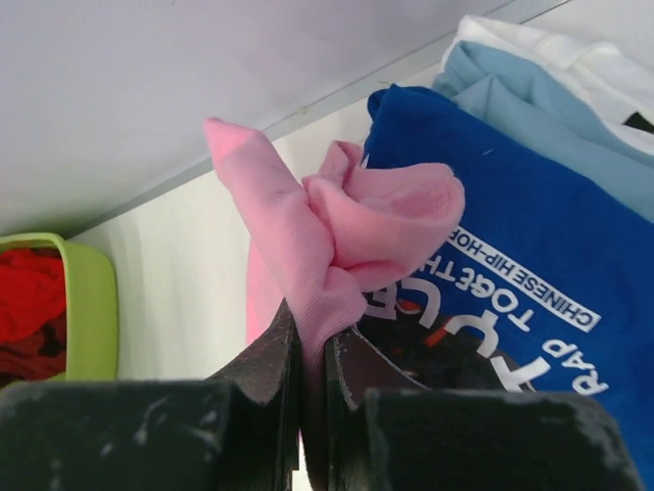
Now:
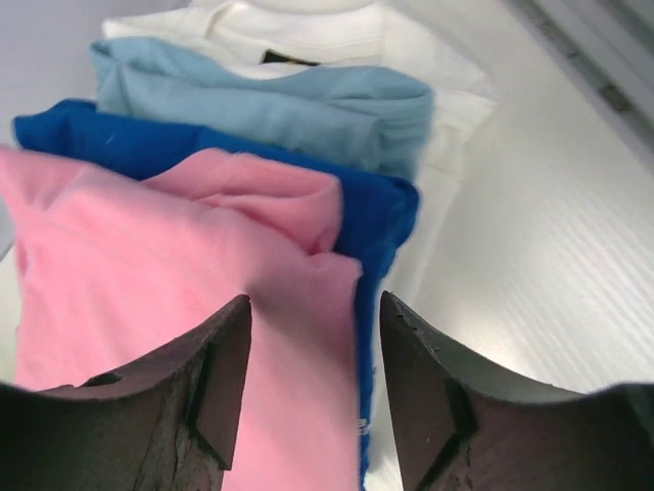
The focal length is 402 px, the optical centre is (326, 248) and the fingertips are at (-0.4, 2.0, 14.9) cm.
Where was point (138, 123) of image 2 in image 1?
[521, 149]
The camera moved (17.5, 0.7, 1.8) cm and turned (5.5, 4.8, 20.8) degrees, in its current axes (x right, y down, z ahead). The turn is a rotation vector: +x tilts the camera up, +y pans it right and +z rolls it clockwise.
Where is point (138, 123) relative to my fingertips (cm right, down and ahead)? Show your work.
In image 1: (521, 149)
Lens distortion: small
Corrected for the turn = (521, 149) rotated by (-5.5, -4.8, -20.8) degrees = (440, 138)
Disparity in x = 440 - 138 = 302 px
Pixels from centre = 440 - 326 = 114 px
Depth = (focal length * move right - pixels from centre * move ahead) / disparity = (402 * 17.5 - 114 * 1.8) / 302 = (7035 - 205.2) / 302 = 6829.8 / 302 = 22.6 cm
Right of the camera = (x - centre x) * depth / focal length = (138 - 326) * 22.6 / 402 = -10.6 cm
Down from the camera = (y - centre y) * depth / focal length = (123 - 248) * 22.6 / 402 = -7.0 cm
From the fingertips = (right, down, depth) - fingertips = (-10.6, -7.0, 22.6) - (-0.4, 2.0, 14.9) = (-10.2, -9.0, 7.7) cm
Between the fingers? no
